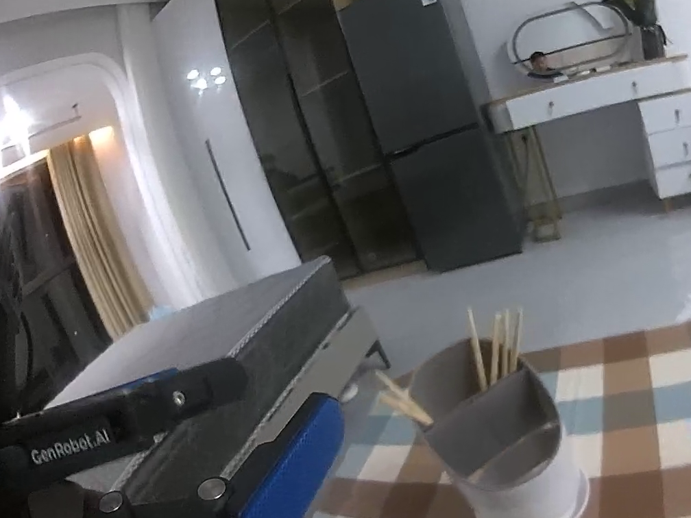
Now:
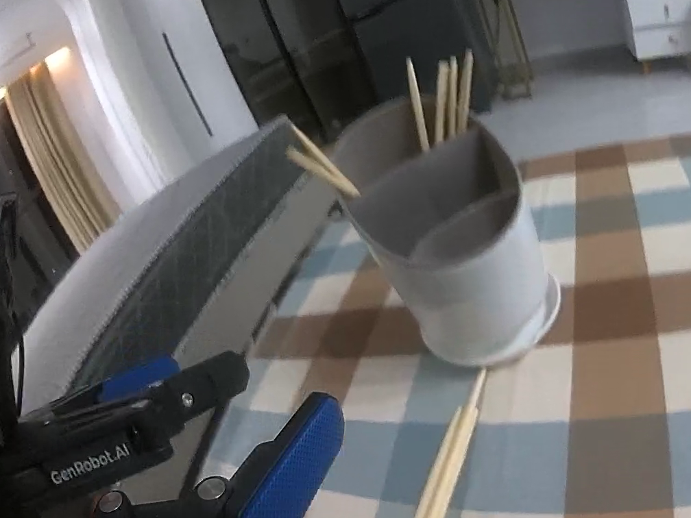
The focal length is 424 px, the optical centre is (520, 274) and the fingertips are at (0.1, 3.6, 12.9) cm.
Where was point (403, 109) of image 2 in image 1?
[464, 351]
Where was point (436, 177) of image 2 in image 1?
[493, 412]
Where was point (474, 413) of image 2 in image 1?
out of view
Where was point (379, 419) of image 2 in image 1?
out of view
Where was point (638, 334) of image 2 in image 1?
out of view
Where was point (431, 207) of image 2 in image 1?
[488, 432]
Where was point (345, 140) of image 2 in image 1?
[416, 373]
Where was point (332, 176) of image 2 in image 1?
[409, 409]
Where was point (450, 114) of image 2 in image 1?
[503, 353]
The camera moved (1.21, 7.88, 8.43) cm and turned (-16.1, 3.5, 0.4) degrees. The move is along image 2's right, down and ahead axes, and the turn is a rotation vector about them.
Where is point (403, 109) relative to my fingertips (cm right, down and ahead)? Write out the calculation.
Same point in image 1: (464, 351)
Lens distortion: too large to triangulate
Depth ~ 27.6 cm
Right of the camera ~ -8.3 cm
Down from the camera ~ -11.8 cm
Offset = (right, down, depth) - fingertips = (-8.3, -11.8, 27.6) - (0.1, 3.6, 12.9) = (-8.4, -15.4, 14.7) cm
Is that point where the fingertips would close? no
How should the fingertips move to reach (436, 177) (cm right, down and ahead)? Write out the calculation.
Same point in image 1: (493, 412)
Lens distortion: too large to triangulate
Depth ~ 27.3 cm
Right of the camera ~ -5.6 cm
Down from the camera ~ -6.5 cm
Offset = (right, down, depth) - fingertips = (-5.6, -6.5, 27.3) - (0.1, 3.6, 12.9) = (-5.7, -10.1, 14.4) cm
Is that point where the fingertips would close? no
